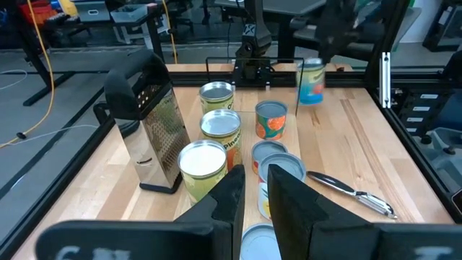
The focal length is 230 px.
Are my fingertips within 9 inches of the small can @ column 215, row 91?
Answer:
no
